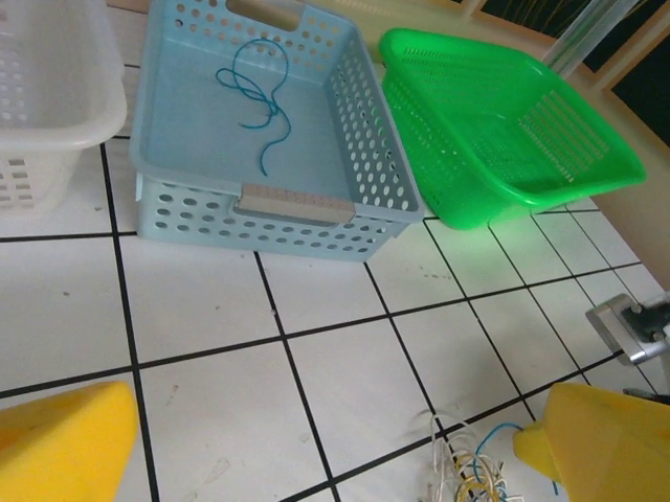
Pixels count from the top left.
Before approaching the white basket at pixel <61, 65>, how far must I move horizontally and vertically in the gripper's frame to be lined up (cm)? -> 19.2 cm to the left; 6.3 cm up.
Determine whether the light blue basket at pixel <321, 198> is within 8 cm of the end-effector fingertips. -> No.
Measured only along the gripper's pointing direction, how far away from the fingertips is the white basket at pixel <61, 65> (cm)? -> 24.4 cm.
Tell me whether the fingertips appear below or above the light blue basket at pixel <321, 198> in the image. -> Below.
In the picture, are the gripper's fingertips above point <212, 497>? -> Yes.
